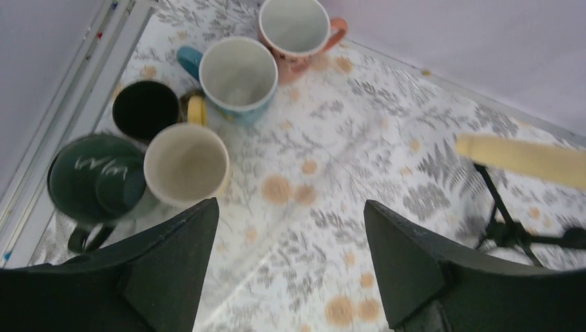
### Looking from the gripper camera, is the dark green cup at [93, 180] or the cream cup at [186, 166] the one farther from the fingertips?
The dark green cup.

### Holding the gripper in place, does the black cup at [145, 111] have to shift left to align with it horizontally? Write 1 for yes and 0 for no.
0

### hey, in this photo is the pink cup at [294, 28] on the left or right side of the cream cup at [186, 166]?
Right.

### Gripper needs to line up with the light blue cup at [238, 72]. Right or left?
Left.

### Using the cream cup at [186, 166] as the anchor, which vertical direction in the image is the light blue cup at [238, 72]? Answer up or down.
Up.

